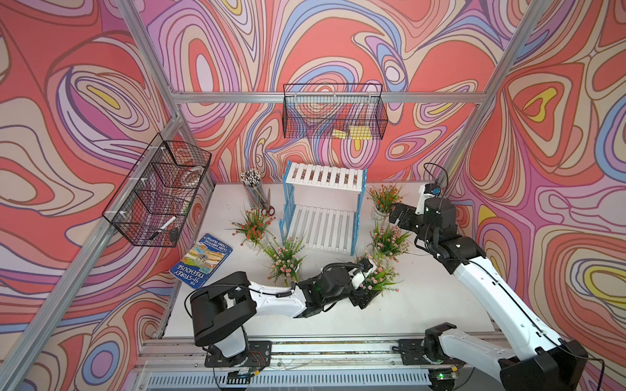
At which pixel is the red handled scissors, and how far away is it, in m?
(269, 210), 1.114 m
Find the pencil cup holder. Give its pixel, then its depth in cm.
(250, 178), 98.6 cm
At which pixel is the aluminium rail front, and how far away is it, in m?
(375, 363), 0.740 m
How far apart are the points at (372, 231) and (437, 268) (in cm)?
34.0
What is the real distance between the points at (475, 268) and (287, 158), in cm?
89.0
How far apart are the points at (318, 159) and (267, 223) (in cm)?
43.5
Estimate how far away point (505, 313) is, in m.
0.433
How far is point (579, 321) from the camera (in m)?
0.607
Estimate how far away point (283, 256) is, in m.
0.832
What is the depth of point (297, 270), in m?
0.850
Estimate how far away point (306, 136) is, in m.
1.078
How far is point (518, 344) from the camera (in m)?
0.416
